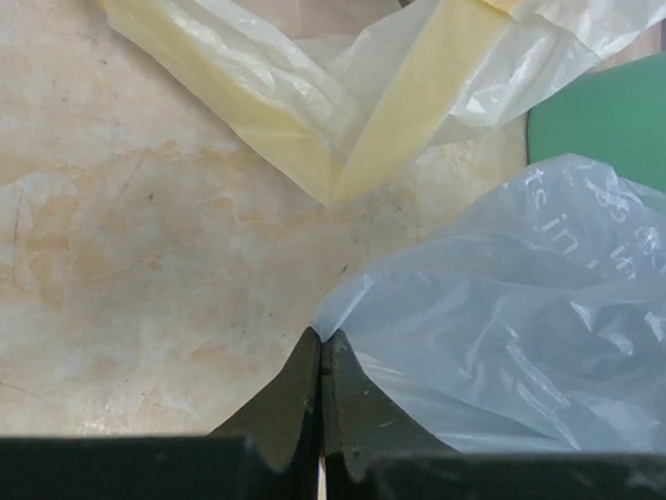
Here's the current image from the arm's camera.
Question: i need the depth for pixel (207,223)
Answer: Around 0.256 meters

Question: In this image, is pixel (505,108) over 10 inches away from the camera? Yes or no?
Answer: No

